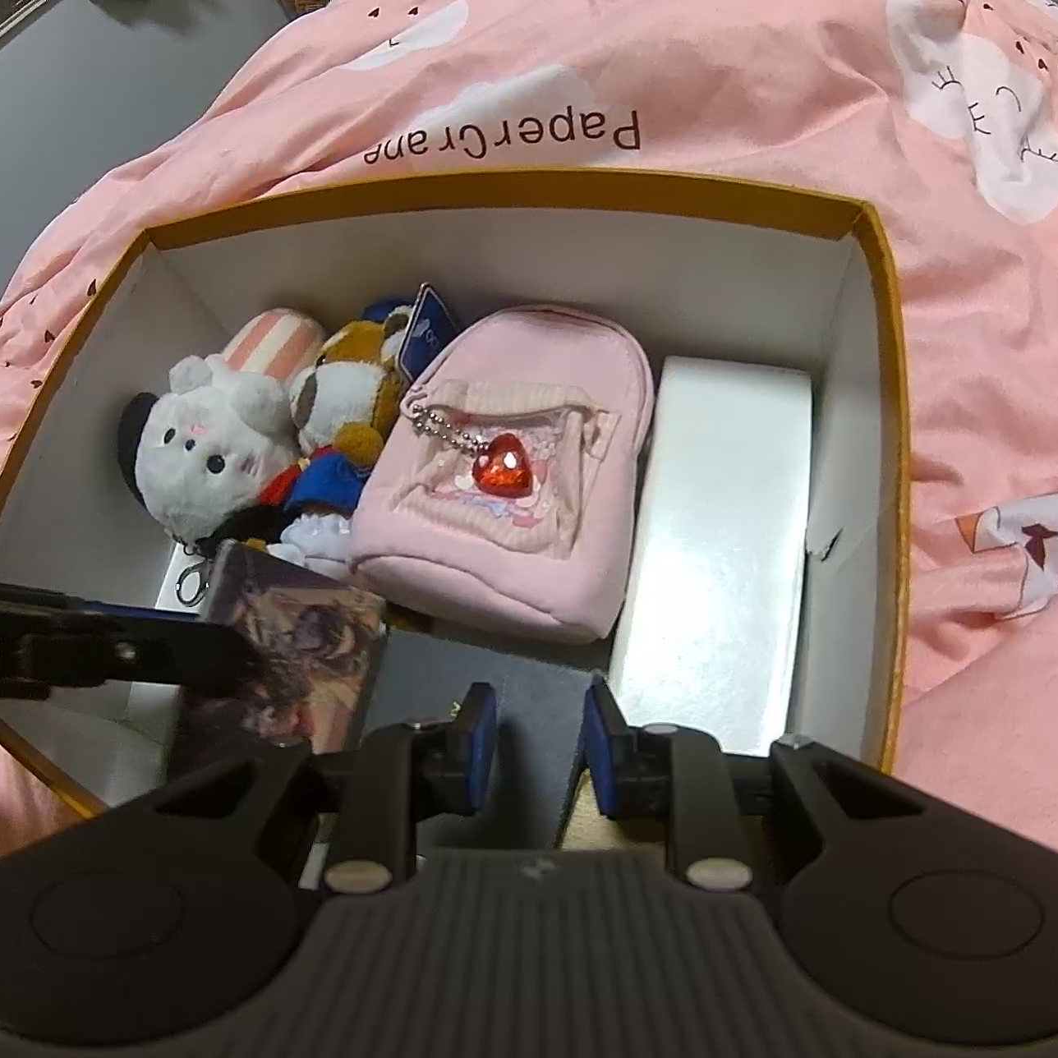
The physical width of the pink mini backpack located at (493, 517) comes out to 8.5 centimeters.
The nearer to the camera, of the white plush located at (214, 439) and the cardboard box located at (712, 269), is the cardboard box.
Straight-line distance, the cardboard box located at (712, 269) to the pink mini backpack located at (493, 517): 11.0 centimeters.
